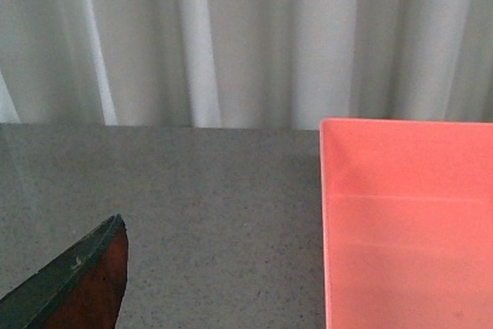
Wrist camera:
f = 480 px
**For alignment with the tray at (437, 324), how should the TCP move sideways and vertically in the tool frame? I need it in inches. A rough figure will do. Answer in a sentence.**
To face the tray head-on, the hand should translate 5 inches to the right and 12 inches down.

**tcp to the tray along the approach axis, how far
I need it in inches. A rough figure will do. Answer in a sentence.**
The tray lies ahead of the gripper tips, along the gripper axis, by 8 inches.

